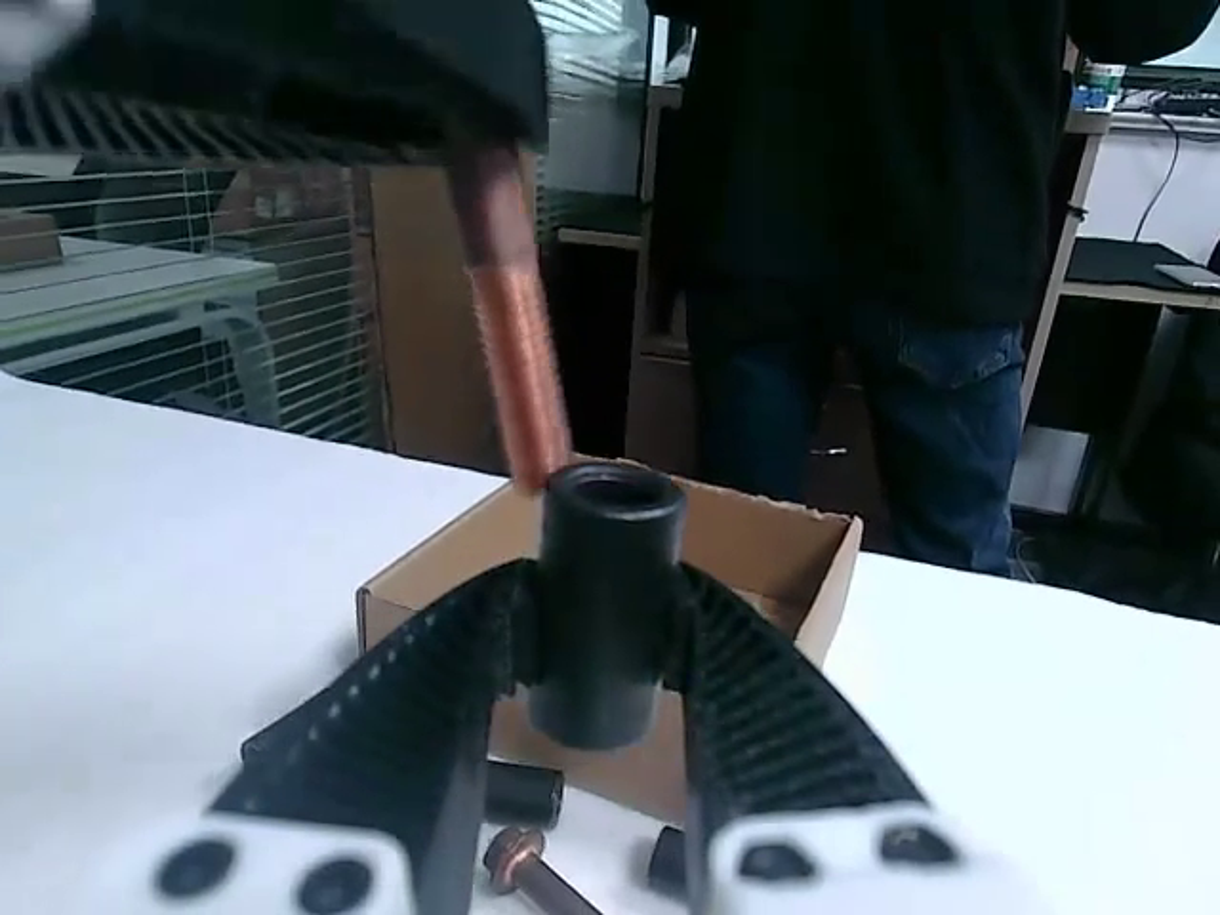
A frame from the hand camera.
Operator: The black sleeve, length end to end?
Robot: 44 millimeters
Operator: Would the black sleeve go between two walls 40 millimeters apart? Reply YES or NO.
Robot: YES
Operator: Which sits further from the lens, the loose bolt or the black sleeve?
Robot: the loose bolt
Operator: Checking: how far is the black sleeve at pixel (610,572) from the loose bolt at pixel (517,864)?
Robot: 190 millimeters
